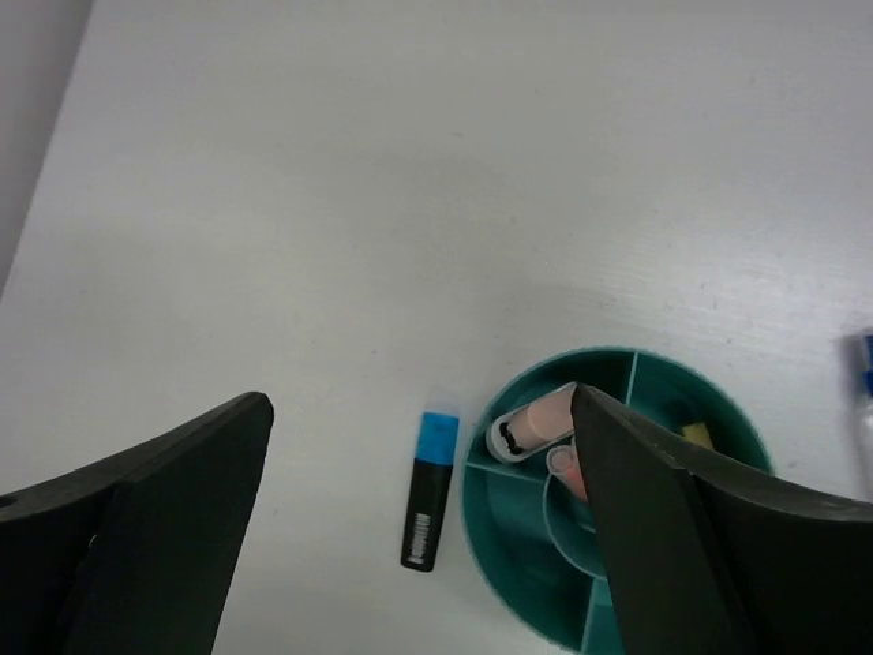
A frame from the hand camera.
Find the true width of the blue-capped black marker. I need it in mm. Roughly is fine. Digits only.
25
The blue-capped black marker: how long (mm)? Roughly is fine. Digits only.
108
Let me know the depth of the blue-capped black marker. I need it in mm. Roughly is fine. Digits only.
364
